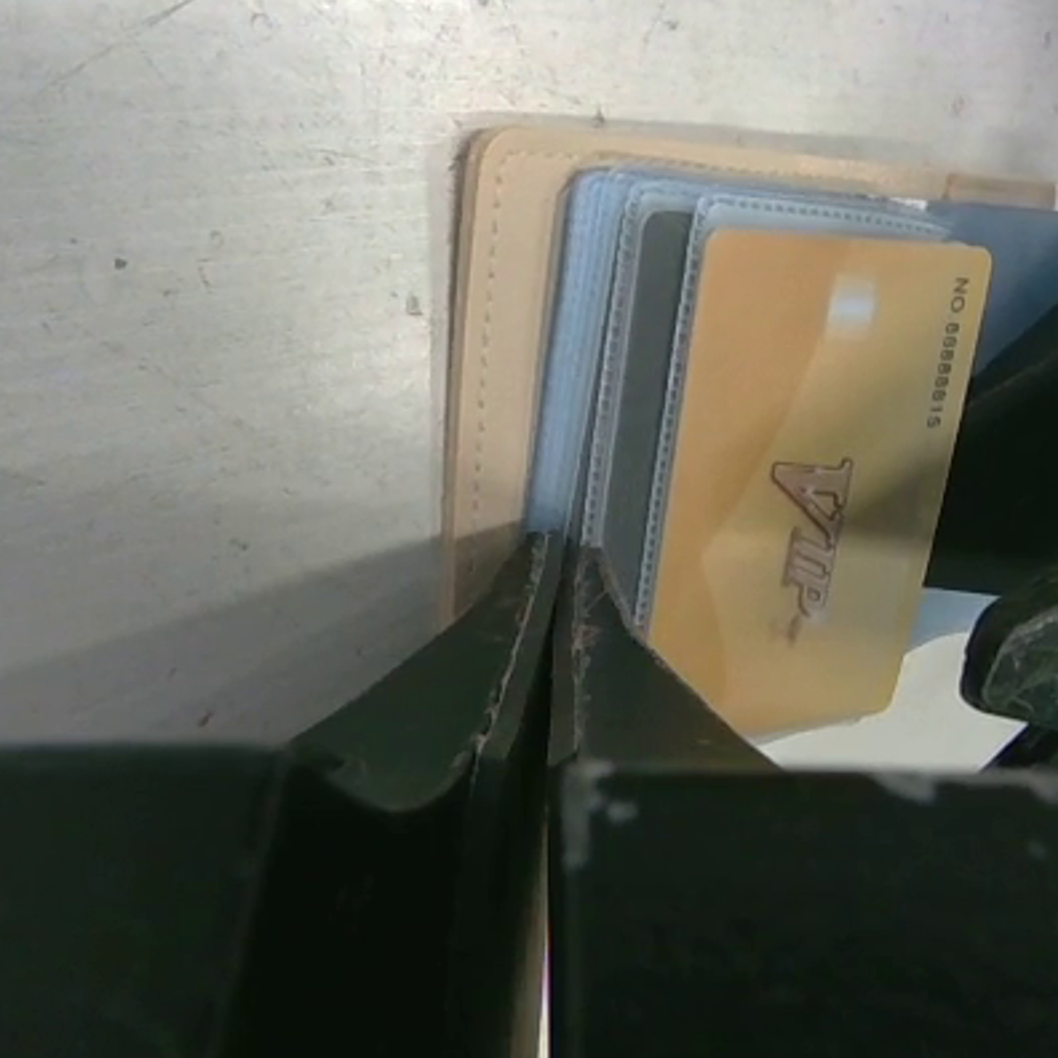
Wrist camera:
The gold credit card at (829, 340) appears at a camera distance of 159mm.
The maximum extent of the gold credit card at (829, 340) is roughly 83mm.
